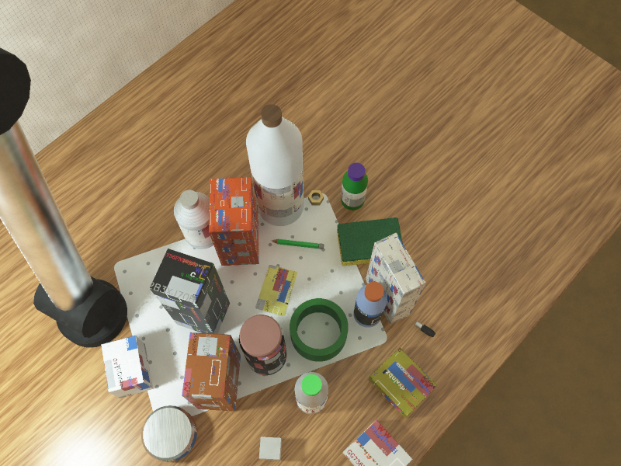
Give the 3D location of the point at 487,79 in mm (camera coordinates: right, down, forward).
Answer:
(367, -318, 1325)

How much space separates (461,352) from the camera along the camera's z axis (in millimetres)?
1105

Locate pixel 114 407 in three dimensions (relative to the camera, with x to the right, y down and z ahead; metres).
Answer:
(-0.328, 0.292, 1.070)

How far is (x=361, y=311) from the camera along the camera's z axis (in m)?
1.053

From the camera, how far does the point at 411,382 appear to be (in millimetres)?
1057

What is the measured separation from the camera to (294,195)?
43.33 inches

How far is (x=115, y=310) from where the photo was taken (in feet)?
3.600

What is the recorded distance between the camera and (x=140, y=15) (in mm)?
1220

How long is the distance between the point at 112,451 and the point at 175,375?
15.4 cm

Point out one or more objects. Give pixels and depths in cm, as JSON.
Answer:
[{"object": "nut", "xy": [317, 201], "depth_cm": 120.1}, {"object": "box", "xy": [234, 220], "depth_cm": 102.8}]

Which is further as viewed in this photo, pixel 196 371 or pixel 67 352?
pixel 67 352

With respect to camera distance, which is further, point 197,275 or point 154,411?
point 154,411

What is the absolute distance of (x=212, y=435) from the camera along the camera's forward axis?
3.452ft

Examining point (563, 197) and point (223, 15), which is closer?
point (563, 197)

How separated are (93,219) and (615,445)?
56.41 inches

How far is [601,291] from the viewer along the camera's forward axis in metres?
1.854

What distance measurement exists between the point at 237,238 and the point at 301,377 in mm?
246

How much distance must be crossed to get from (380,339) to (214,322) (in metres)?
0.288
